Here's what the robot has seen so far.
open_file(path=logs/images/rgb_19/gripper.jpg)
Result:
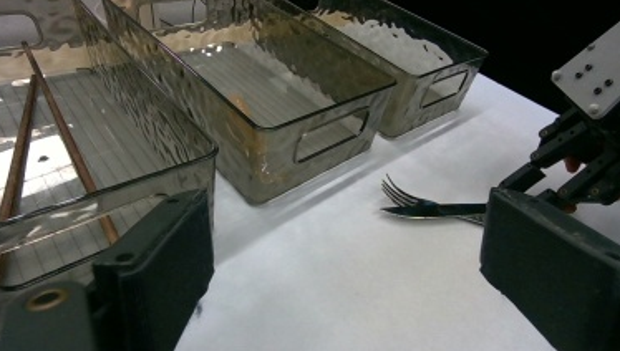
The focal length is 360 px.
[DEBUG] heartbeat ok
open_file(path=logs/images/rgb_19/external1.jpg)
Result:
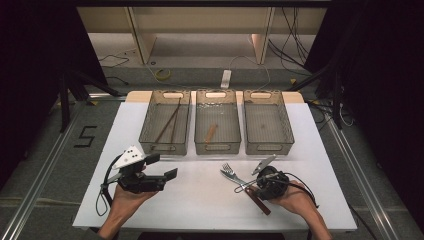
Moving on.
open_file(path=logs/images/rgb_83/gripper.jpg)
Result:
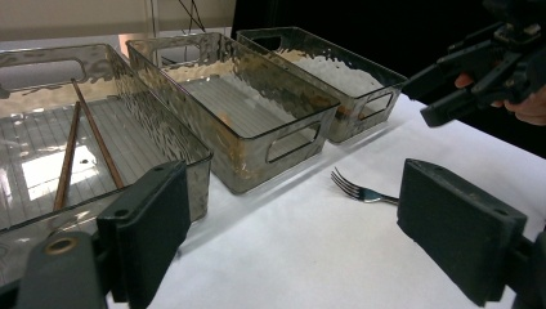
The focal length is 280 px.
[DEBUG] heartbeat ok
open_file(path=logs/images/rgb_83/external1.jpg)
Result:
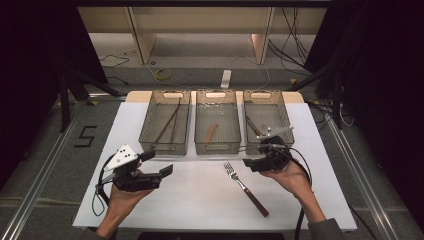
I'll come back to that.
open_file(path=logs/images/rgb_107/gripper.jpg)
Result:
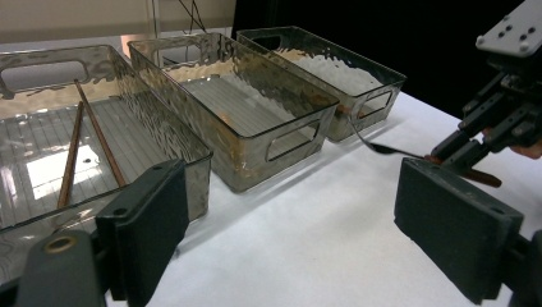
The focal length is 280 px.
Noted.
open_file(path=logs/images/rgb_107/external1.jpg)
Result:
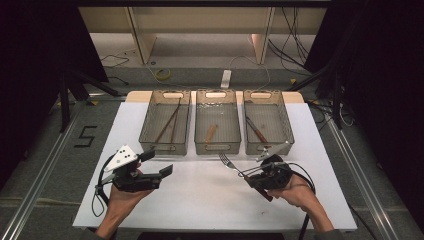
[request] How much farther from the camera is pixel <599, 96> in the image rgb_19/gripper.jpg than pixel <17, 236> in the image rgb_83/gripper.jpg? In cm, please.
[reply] 9.1 centimeters.
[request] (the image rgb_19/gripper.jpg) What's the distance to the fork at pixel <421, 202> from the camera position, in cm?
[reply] 31.8 centimeters.
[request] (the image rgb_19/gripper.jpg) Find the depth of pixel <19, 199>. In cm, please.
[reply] 24.9 centimeters.
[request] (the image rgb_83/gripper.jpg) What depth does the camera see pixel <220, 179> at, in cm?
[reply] 30.8 centimeters.
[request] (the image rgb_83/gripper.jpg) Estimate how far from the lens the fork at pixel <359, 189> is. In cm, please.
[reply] 33.3 centimeters.
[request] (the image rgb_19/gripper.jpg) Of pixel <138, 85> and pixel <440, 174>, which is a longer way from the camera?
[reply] Pixel <440, 174>.
